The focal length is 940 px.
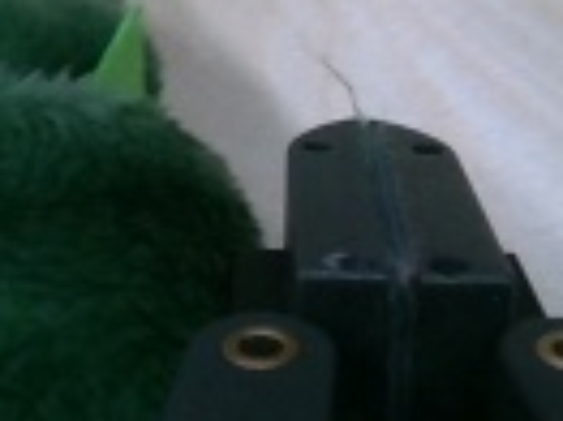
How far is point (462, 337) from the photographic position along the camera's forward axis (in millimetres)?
76

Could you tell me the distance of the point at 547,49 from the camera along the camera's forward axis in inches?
5.67

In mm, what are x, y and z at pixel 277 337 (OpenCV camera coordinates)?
(0, 9, 72)

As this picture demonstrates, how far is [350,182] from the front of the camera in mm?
92

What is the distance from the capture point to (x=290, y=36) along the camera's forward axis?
15.3 centimetres

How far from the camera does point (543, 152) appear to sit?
137 mm

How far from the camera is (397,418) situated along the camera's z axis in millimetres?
79

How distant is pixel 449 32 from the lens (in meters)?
0.148

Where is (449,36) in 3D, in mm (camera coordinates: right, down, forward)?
(27, -28, 148)

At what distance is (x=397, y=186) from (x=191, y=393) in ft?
0.112

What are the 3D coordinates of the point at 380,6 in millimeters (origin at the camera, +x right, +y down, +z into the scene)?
(16, -34, 153)

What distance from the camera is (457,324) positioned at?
7.6cm

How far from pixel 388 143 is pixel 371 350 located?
1.24 inches

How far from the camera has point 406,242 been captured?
0.081 meters
